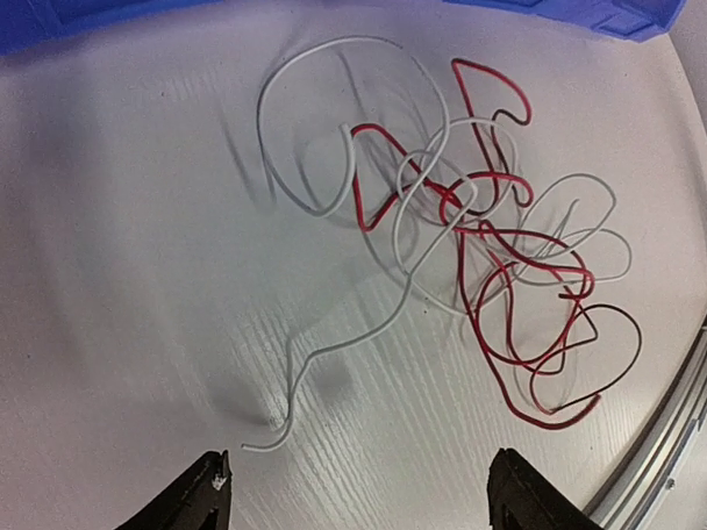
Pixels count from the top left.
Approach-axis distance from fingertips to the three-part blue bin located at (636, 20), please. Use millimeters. 206 millimeters
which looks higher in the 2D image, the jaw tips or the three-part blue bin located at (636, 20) The three-part blue bin located at (636, 20)
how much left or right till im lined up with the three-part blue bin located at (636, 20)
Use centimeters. Right: 20.8 centimeters
